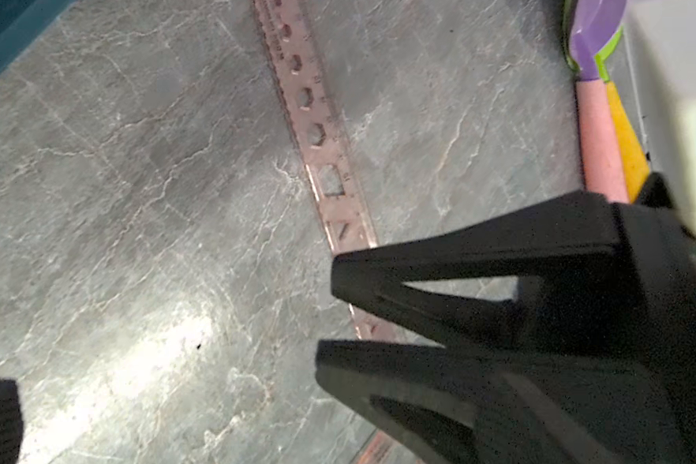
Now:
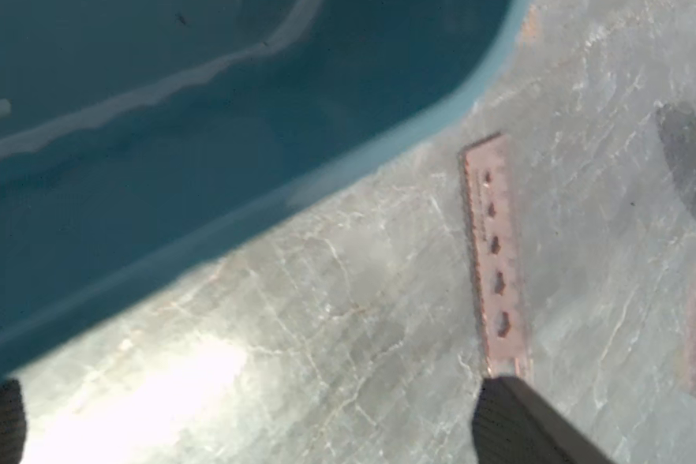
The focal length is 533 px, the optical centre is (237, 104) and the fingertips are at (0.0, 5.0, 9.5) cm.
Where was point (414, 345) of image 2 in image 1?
[221, 152]
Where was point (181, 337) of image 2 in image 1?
out of view
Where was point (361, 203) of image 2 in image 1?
[140, 24]
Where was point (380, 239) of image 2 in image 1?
[167, 56]
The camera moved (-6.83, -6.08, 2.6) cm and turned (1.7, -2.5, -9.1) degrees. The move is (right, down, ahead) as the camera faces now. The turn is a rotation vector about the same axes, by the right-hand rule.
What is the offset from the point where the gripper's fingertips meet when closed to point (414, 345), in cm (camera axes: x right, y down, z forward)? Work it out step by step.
Same point in image 1: (221, 152)
Lens distortion: small
With the camera's turn undone = (221, 152) rotated by (-1.7, 2.5, 9.1) degrees = (235, 167)
Shift in x = 235 - 414 = -179 px
Pixels from centre = 235 - 237 = -2 px
Depth = (focal length * move right - pixels from centre * move ahead) / shift = (533 * (-6.83) - (-2) * 2.6) / (-179) = (-3640.39 - (-5.2)) / (-179) = -3635.19 / (-179) = 20.3 cm
Right of the camera ≈ 6.7 cm
Down from the camera ≈ 8.6 cm
Offset = (right, down, depth) - fingertips = (6.7, 8.6, 20.3) - (0.0, 5.0, 9.5) = (6.7, 3.6, 10.8) cm
Between the fingers? no
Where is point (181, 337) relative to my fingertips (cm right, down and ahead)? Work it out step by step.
Same point in image 1: out of view, so can't triangulate
Estimated depth ≈ 15.3 cm
Right of the camera ≈ -1.6 cm
Down from the camera ≈ 6.3 cm
Offset = (right, down, depth) - fingertips = (-1.6, 6.3, 15.3) - (0.0, 5.0, 9.5) = (-1.6, 1.3, 5.8) cm
Between the fingers? no
